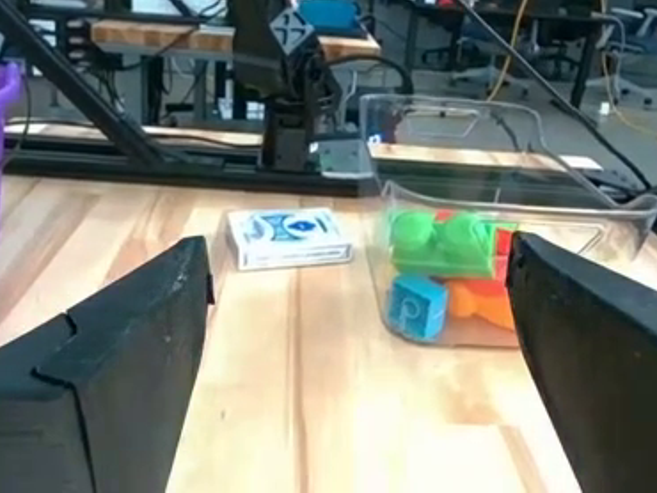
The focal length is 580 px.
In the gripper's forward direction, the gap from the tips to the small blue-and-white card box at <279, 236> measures 31.7 centimeters.
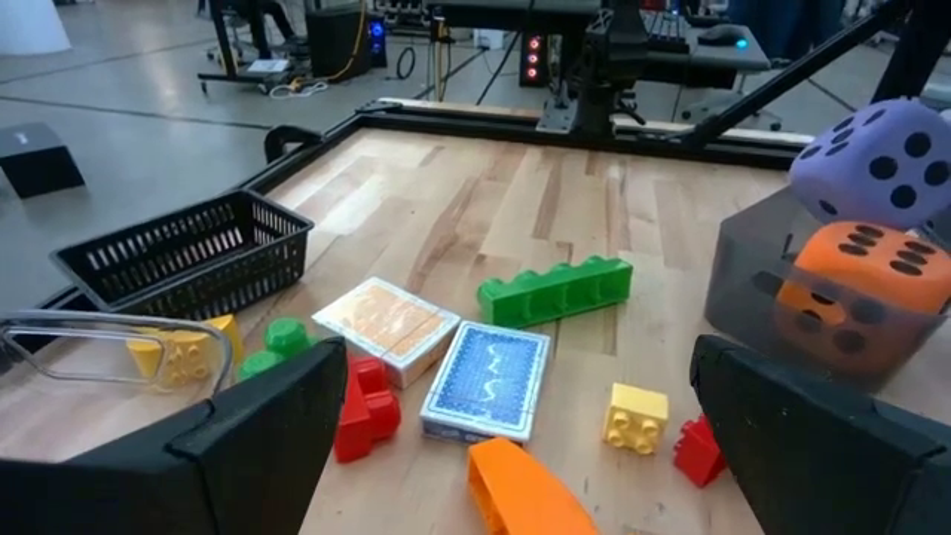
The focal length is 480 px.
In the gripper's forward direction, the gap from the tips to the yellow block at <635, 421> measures 13.1 centimeters.
